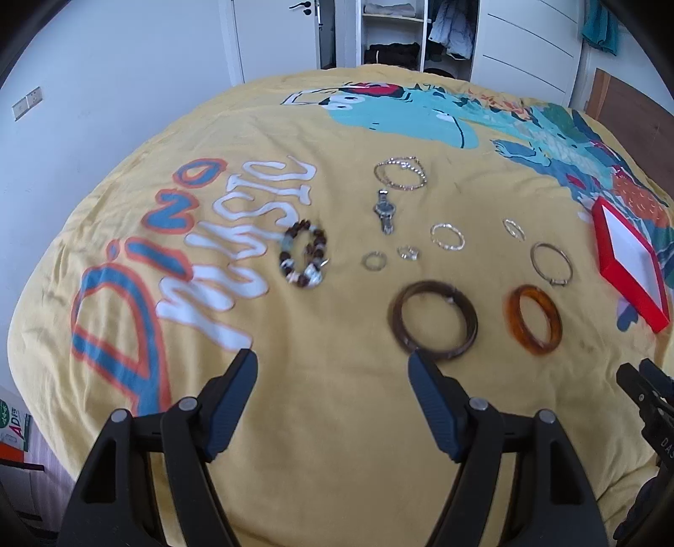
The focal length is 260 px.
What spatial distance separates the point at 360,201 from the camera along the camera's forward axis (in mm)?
291

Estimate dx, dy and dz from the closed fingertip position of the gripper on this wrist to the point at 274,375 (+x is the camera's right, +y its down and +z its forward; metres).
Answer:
(-0.041, 0.030, 0.041)

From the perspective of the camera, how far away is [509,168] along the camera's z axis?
344mm

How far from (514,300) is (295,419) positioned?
0.21 meters

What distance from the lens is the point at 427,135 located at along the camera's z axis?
0.40 meters

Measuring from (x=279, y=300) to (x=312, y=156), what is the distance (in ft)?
0.80

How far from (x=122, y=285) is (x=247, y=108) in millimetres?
542

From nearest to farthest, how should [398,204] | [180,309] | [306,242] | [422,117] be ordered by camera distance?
[180,309] < [306,242] < [398,204] < [422,117]

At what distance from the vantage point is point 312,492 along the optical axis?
0.12 meters

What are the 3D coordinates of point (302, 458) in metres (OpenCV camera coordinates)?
(-0.020, 0.112, 0.139)

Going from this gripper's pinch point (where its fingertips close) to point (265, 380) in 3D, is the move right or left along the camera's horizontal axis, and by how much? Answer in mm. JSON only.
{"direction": "left", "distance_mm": 48}

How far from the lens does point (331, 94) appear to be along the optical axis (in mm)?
570

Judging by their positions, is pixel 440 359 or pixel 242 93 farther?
pixel 242 93

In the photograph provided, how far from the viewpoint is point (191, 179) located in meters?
0.33

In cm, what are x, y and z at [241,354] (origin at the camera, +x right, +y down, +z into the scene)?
(-3.9, 3.0, 10.3)

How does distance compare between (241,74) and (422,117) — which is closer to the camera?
(422,117)

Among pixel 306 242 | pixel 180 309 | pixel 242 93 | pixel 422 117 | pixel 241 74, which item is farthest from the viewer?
pixel 241 74

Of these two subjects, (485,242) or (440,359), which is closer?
(440,359)

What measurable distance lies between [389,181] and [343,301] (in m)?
0.19

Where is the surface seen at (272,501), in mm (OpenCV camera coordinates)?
(-39, 139, 118)

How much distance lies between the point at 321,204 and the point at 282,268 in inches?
4.04

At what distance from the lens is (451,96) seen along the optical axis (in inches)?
23.41

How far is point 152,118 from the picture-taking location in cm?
102.6

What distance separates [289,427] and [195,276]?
0.16 meters

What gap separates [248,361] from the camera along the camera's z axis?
0.10 meters

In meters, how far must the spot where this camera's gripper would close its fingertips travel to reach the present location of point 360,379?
0.06

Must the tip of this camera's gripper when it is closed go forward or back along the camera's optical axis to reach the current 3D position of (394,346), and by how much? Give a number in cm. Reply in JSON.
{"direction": "forward", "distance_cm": 5.5}
